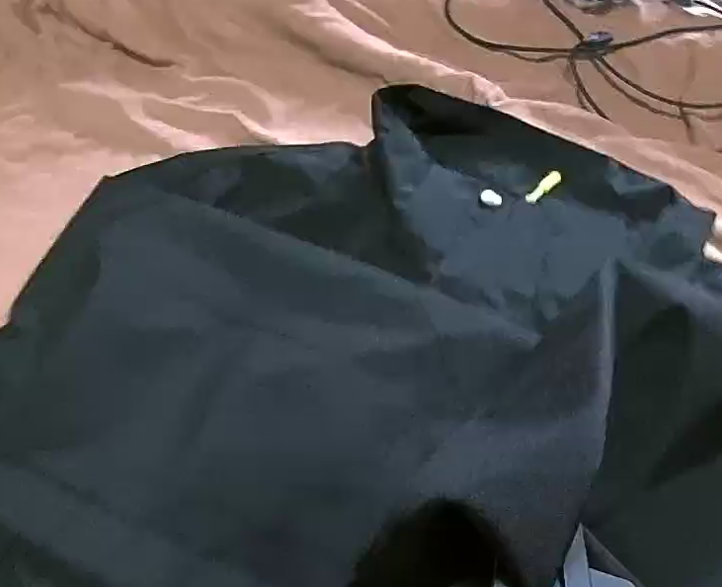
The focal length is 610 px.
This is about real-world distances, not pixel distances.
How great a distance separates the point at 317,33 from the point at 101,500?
451 mm

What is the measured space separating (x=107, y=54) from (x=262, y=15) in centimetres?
20.0

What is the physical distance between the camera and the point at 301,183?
0.414 m

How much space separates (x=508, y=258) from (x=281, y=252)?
0.139m

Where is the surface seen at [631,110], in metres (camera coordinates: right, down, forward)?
(0.231, -0.171, 0.488)

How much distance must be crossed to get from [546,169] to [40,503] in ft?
1.291

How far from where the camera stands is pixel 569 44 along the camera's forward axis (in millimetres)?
517

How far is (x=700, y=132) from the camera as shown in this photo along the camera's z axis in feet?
1.530

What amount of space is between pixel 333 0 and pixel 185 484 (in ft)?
1.618

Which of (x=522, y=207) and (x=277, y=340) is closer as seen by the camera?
(x=277, y=340)

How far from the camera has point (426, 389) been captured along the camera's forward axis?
298 mm

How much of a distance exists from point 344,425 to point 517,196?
0.699 feet

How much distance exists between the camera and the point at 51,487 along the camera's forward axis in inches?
10.80

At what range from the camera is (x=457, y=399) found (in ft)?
0.960

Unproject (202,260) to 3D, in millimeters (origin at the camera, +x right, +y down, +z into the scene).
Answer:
(-100, -22, 372)

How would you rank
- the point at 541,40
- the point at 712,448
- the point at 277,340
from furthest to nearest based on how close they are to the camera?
1. the point at 541,40
2. the point at 277,340
3. the point at 712,448

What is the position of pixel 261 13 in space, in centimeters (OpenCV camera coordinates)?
(-11.8, -28.7, 57.8)

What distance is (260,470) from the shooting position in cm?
27.8

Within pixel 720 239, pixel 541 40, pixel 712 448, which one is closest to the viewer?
pixel 712 448

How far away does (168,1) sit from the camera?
0.610 m

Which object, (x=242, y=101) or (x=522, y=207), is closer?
(x=522, y=207)

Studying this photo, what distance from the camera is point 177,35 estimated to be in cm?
59.5

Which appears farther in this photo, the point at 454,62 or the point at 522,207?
the point at 454,62
